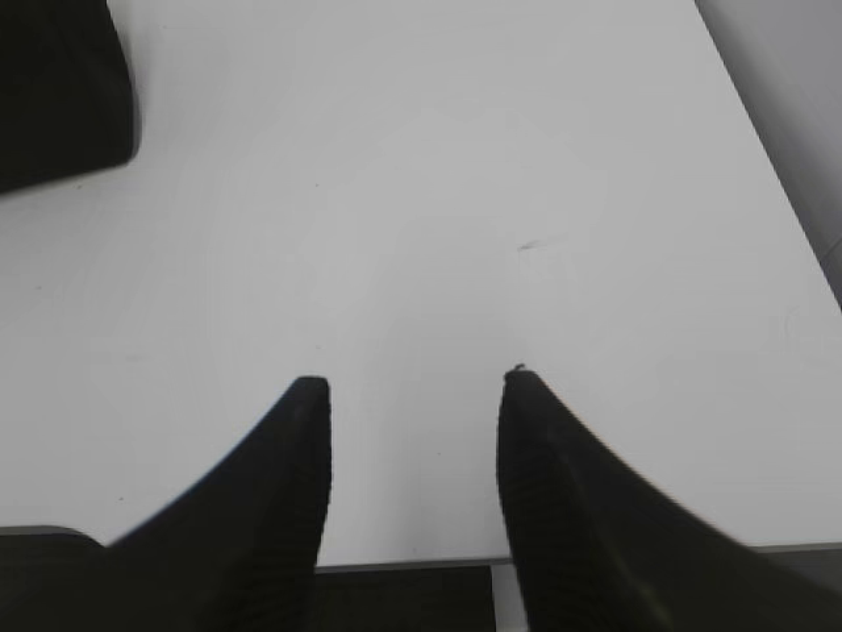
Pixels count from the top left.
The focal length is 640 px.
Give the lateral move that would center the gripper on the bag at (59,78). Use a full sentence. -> The off-center distance of the bag at (59,78) from the gripper centerline is 19.0cm to the left.
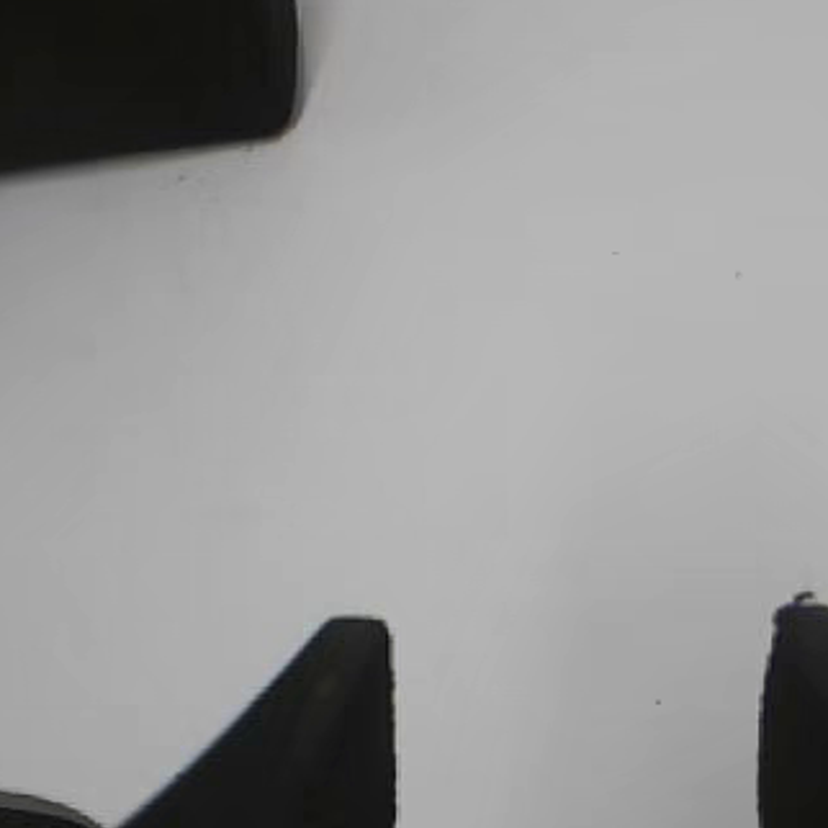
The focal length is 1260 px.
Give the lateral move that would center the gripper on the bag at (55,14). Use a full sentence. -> The off-center distance of the bag at (55,14) from the gripper centerline is 14.9cm to the left.
